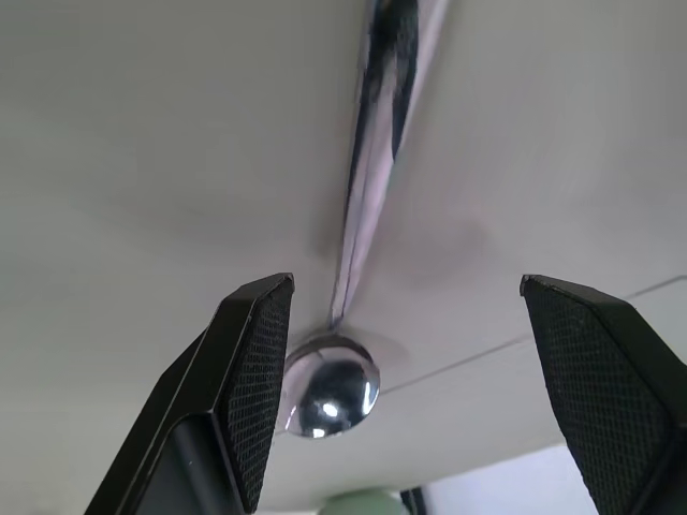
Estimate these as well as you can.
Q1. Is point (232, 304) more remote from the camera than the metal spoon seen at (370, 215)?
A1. no

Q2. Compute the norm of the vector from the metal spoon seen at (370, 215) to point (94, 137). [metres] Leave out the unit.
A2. 0.057

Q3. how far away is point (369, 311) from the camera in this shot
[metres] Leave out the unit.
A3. 0.136

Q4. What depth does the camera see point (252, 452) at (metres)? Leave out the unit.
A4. 0.069

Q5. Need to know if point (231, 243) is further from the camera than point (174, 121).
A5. yes

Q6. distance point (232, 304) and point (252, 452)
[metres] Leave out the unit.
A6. 0.025

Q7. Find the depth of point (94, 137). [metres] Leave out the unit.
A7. 0.076

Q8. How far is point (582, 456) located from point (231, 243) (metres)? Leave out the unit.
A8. 0.086

